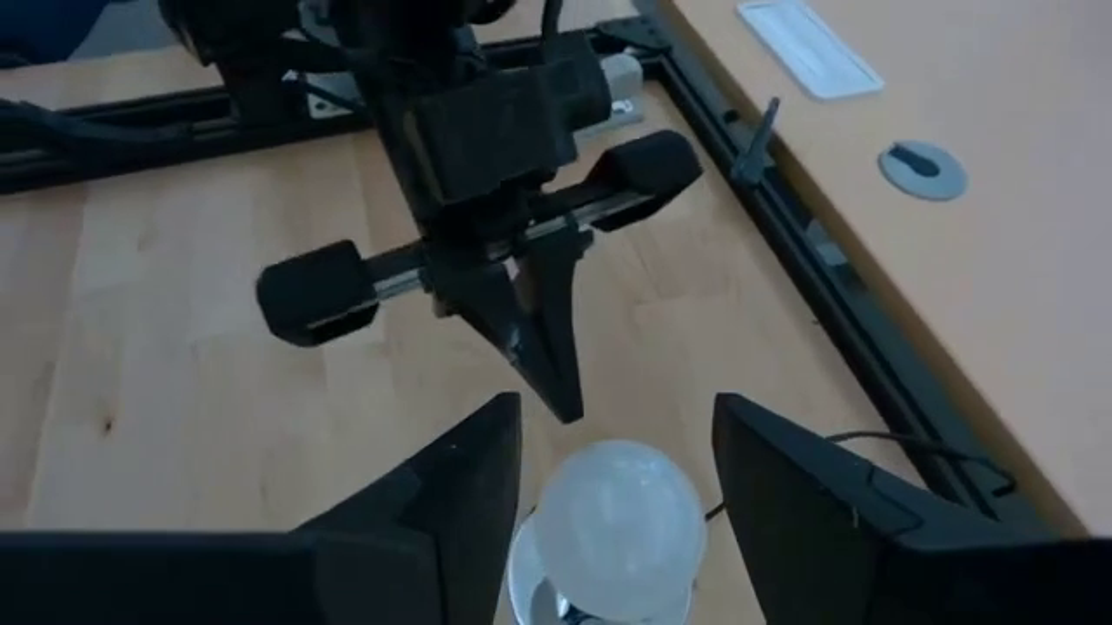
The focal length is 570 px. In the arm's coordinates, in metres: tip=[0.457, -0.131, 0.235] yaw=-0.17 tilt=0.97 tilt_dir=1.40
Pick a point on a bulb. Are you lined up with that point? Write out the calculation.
Bulb: pixel (619, 511)
Where the gripper would land, going straight down: (591, 534)
Offset right in the image ≈ 0.010 m
Offset up in the image ≈ 0.008 m
Image right, in the arm's axes = (cos(yaw), sin(yaw)) = (cos(-0.17), sin(-0.17)) = (0.986, -0.169)
Image up, in the arm's axes = (-sin(yaw), cos(yaw)) = (0.169, 0.986)
Move = offset right * image right + offset up * image up = 0.010 * (0.986, -0.169) + 0.008 * (0.169, 0.986) = (0.011, 0.006) m
Goal = tip + move = (0.457, -0.131) + (0.011, 0.006) = (0.468, -0.125) m
Length of the move = sqrt(0.011^2 + 0.006^2) = 0.013 m
Lined up (within 0.02 m)? 0.013 < 0.02, so yes
